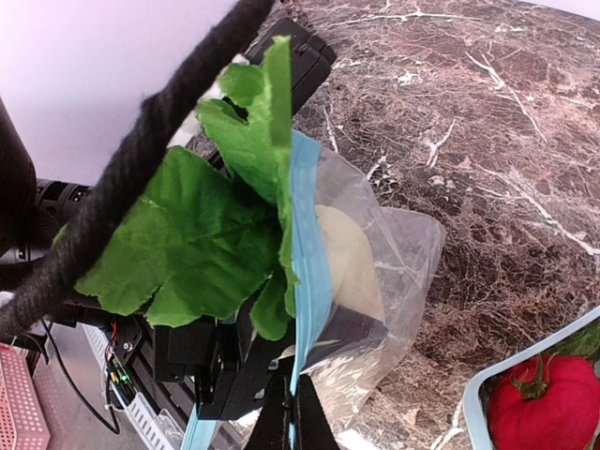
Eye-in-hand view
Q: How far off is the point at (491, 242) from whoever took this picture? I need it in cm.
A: 25.0 centimetres
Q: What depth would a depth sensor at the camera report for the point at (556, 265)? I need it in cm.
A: 21.2 centimetres
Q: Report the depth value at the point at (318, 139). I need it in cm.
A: 39.1 centimetres
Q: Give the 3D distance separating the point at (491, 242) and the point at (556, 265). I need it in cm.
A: 6.6 centimetres
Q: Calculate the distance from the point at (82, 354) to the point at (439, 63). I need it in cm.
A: 72.5 centimetres
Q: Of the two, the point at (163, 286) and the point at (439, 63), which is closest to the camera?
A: the point at (163, 286)
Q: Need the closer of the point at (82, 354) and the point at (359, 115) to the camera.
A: the point at (359, 115)
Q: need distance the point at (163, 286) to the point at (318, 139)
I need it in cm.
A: 34.5 centimetres
